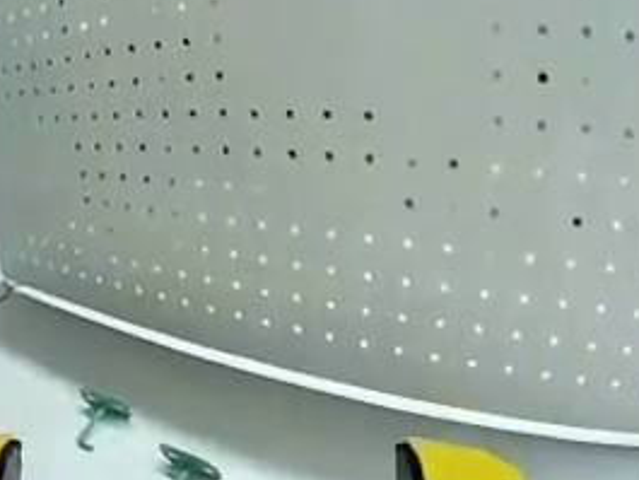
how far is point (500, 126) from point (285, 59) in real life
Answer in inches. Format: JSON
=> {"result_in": 5.4}
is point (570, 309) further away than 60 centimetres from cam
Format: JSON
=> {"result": false}
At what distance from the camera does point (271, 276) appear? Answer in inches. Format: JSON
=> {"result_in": 14.3}
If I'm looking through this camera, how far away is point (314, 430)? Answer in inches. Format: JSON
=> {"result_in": 13.3}
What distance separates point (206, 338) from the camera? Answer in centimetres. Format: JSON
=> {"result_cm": 41.5}
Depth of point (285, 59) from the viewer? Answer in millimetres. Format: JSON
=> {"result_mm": 304}
